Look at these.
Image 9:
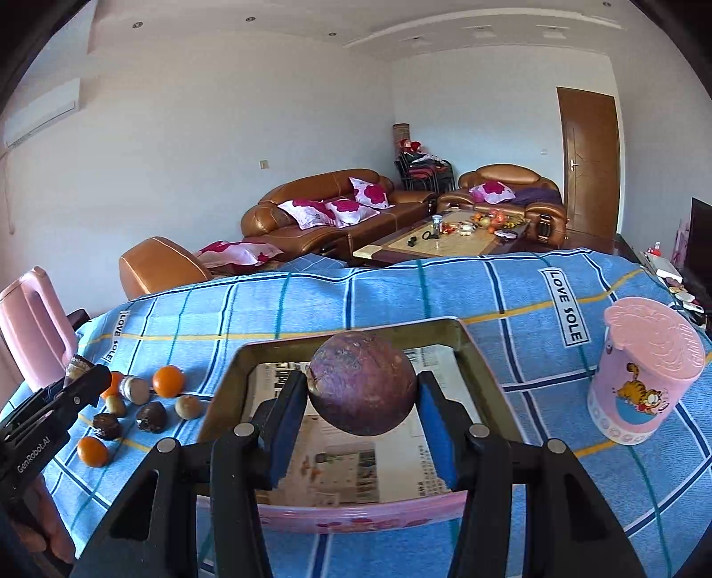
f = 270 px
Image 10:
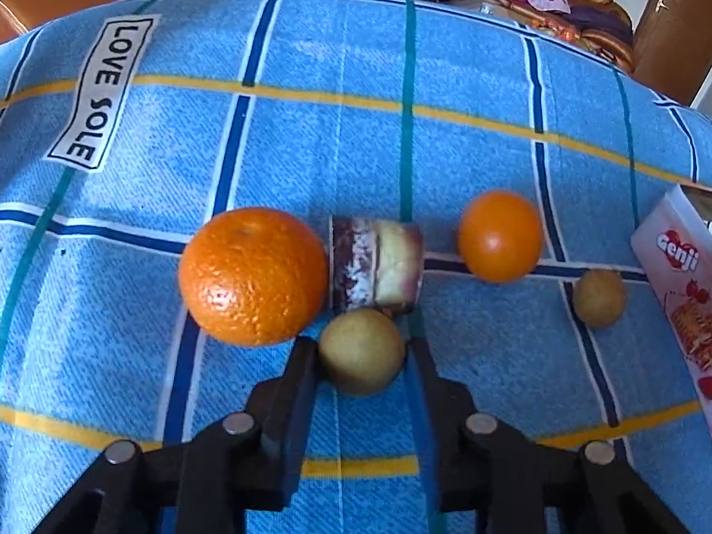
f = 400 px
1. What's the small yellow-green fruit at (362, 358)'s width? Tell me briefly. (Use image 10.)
Close to 0.023 meters.
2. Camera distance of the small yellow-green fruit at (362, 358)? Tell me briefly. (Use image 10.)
I'd say 0.106 meters.
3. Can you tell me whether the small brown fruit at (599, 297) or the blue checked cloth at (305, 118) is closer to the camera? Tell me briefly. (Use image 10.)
I'd say the small brown fruit.
